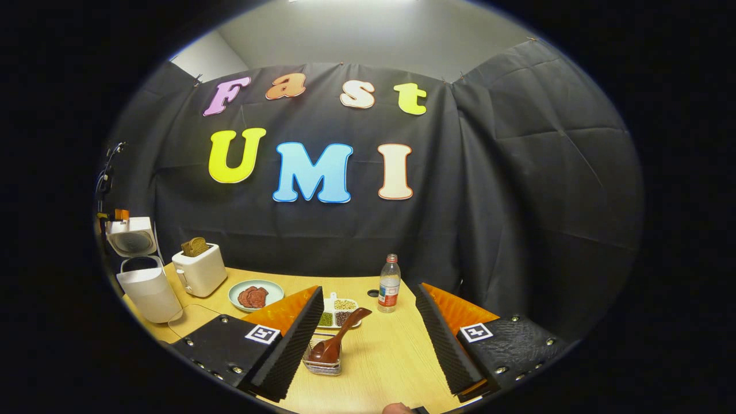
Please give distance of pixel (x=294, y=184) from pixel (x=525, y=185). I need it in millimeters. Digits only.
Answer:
930
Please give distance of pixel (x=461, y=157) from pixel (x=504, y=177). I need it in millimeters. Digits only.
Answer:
266
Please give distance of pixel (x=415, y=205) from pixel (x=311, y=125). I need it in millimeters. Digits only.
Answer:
649
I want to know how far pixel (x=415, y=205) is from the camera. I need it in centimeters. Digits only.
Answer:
84.8
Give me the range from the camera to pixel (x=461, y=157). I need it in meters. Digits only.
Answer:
0.790
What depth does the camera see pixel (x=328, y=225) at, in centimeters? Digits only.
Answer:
78.5
